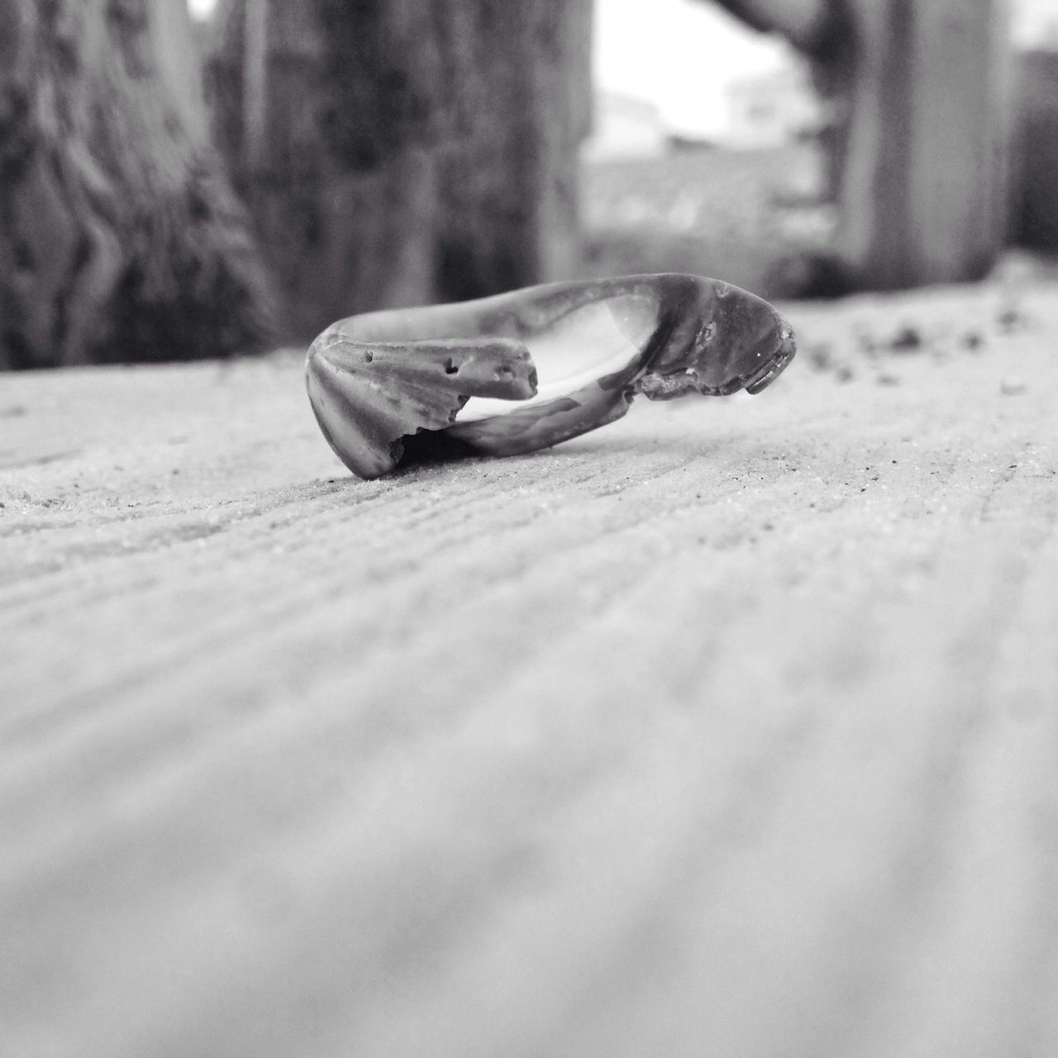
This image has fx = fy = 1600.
At what distance from the camera does the seashell appear?
A) 247 mm B) 130 mm C) 69 mm D) 36 mm
B
At what distance from the camera does pixel (622, 603) appear?
A) 92 mm B) 194 mm C) 859 mm D) 408 mm
A
At what distance from the camera does pixel (85, 807) appear?
A) 78 mm B) 47 mm
A
At what distance from the camera does pixel (221, 856) appear?
A) 76 mm B) 34 mm C) 51 mm
A
